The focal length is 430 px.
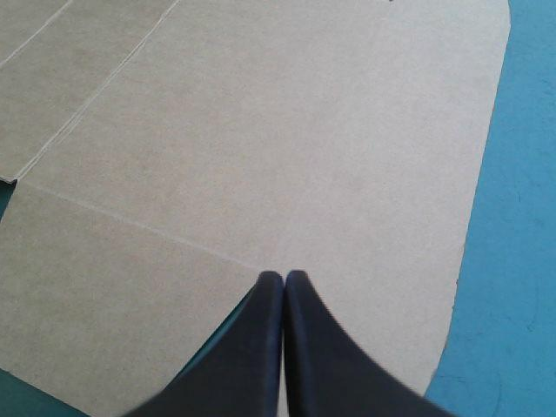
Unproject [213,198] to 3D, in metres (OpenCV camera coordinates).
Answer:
(-0.042, -0.006, 0.277)

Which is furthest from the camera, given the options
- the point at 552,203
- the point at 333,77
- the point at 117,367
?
the point at 333,77

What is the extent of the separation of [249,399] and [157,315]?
186mm

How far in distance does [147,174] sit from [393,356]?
0.187m

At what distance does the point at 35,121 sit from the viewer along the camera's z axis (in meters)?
0.311

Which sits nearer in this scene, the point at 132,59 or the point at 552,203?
the point at 552,203

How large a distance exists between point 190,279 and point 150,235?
4.0 centimetres

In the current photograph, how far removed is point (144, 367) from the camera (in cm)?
22.4

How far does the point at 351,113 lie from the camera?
1.034 feet

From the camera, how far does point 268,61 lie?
1.130 feet

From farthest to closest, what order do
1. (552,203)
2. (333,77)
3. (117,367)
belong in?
(333,77) > (552,203) > (117,367)

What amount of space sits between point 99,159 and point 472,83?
0.281m

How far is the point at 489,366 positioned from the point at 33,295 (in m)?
0.246

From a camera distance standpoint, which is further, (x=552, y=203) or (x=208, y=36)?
(x=208, y=36)

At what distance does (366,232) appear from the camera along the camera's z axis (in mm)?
264

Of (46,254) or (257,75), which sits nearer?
(46,254)

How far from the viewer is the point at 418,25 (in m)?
0.367

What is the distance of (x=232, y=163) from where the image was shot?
29.1cm

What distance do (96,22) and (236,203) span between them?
0.228m

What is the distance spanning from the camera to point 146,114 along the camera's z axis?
12.38 inches

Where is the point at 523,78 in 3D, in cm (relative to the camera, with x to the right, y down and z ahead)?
(19.0, -10.1, 33.2)

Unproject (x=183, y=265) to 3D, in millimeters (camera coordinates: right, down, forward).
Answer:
(-55, 33, 253)

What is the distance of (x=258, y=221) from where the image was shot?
0.879 ft
